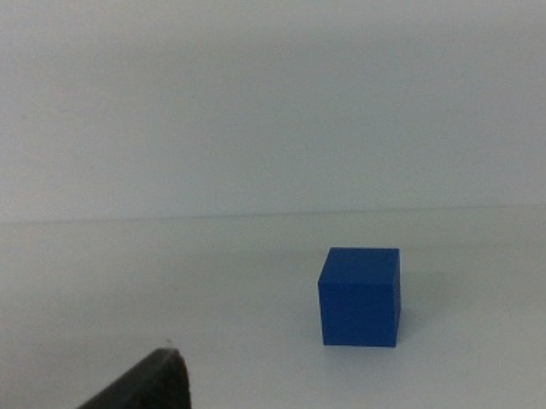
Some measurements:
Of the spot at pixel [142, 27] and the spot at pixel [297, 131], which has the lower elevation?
The spot at pixel [297, 131]

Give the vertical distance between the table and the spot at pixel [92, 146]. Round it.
8 centimetres

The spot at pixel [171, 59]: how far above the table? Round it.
16 centimetres

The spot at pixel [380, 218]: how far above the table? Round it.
0 centimetres

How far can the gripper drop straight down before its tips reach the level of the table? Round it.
18 centimetres

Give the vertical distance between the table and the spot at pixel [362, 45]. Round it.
16 centimetres

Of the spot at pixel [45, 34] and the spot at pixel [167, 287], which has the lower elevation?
The spot at pixel [167, 287]

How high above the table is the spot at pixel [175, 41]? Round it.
17 centimetres

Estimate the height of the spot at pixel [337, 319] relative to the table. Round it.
2 centimetres

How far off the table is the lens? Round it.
26 centimetres

